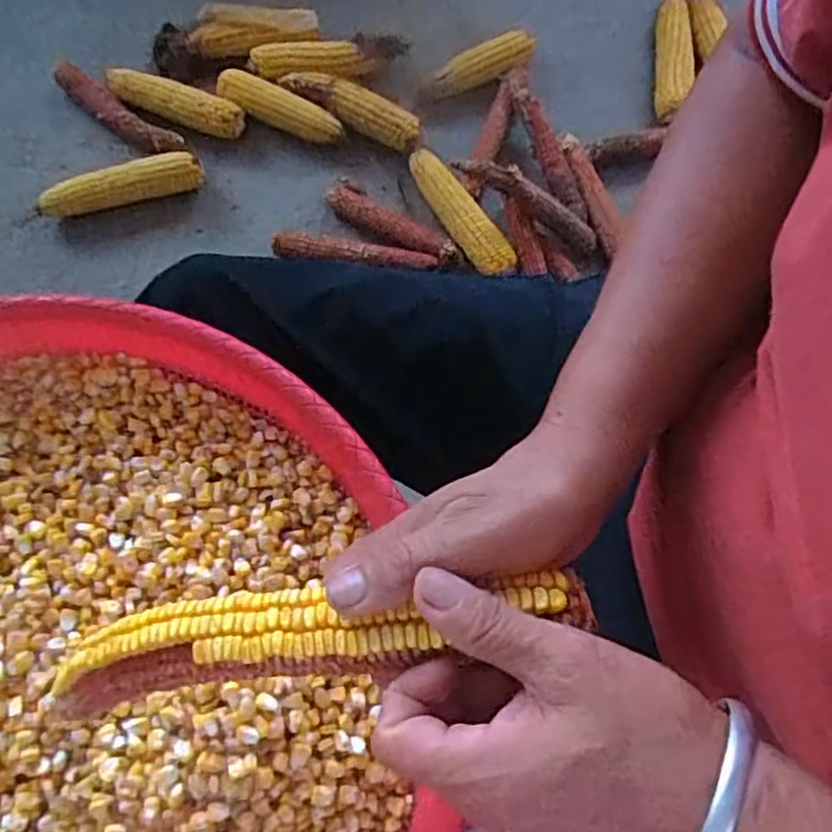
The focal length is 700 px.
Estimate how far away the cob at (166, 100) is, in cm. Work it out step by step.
Opposite edges: (105, 78), (245, 126)
True size: about 19.7 cm
Size in pixels = sqrt((245 - 105)^2 + (126 - 78)^2) = 148 px
Depth = focal length * true size / size in pixels = 700 * 19.7 / 148 = 93.2 cm
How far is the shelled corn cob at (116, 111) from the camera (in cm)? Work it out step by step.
Opposite edges: (56, 64), (185, 151)
True size: about 20.7 cm
Size in pixels = sqrt((185 - 56)^2 + (151 - 64)^2) = 156 px
Depth = focal length * true size / size in pixels = 700 * 20.7 / 156 = 92.9 cm
